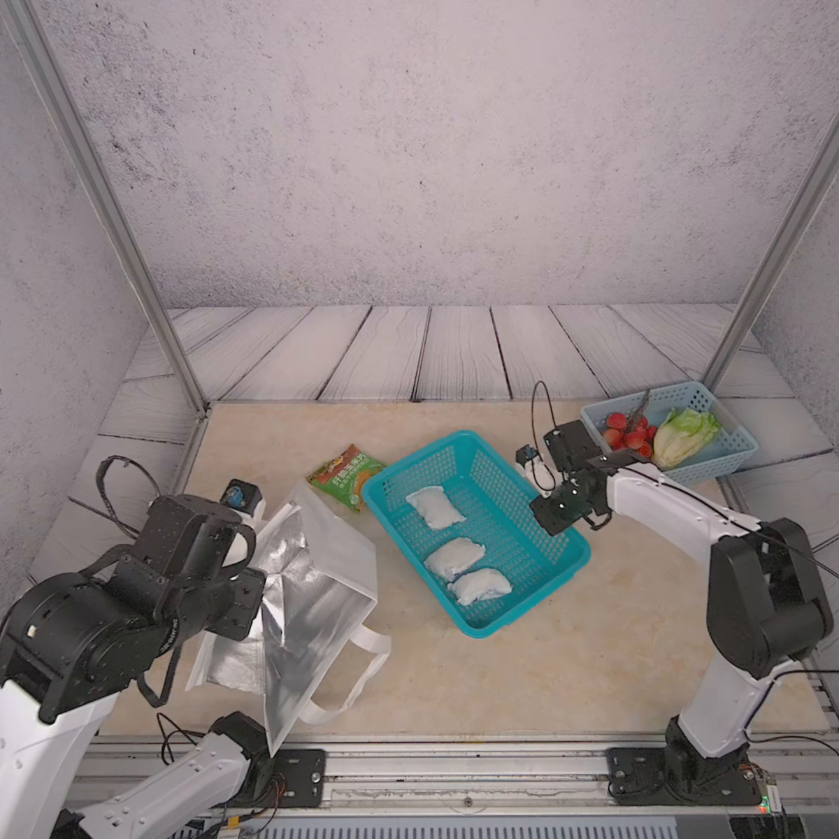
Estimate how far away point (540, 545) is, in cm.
95.7
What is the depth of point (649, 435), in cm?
111.9
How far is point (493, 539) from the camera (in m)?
1.016
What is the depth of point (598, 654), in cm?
86.5
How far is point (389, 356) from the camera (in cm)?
117.7
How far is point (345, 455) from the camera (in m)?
1.096
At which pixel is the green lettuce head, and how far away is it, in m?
(684, 433), 1.086 m
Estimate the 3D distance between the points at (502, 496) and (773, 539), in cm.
52.0
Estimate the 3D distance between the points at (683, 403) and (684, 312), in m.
0.208
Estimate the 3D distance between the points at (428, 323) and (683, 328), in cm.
54.8
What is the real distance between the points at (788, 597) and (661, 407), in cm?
72.6
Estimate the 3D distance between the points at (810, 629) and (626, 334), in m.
0.764
